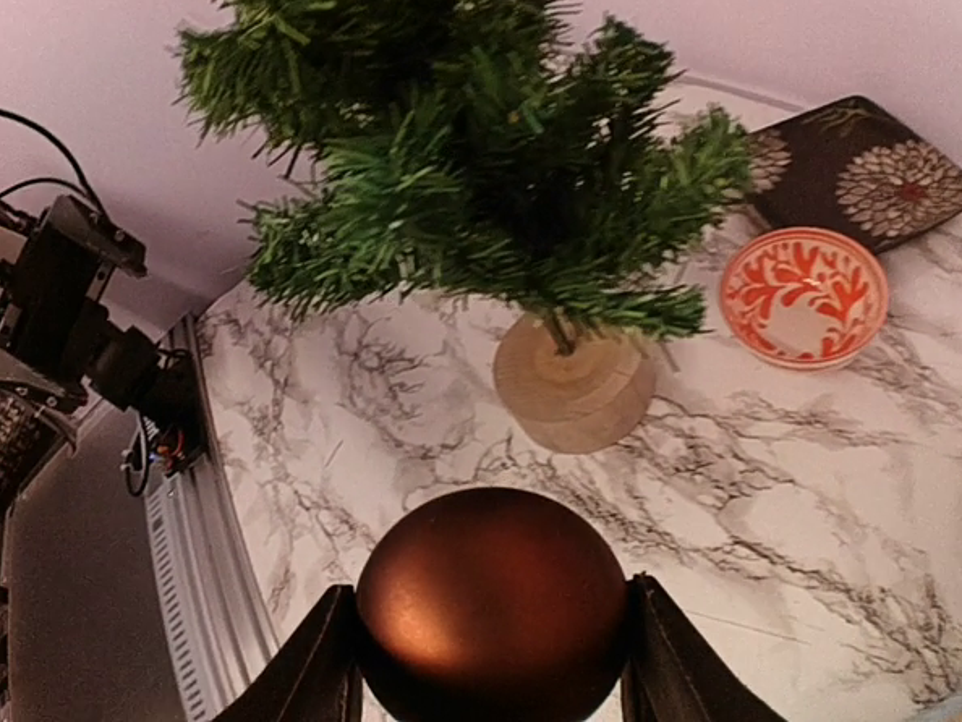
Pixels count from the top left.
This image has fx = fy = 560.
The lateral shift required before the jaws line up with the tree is 0.026 m to the left.
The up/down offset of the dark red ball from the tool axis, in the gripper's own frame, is 0.021 m up.
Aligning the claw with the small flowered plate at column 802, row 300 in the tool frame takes 0.229 m to the right and 0.050 m down.
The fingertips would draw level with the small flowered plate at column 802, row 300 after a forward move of 0.269 m.
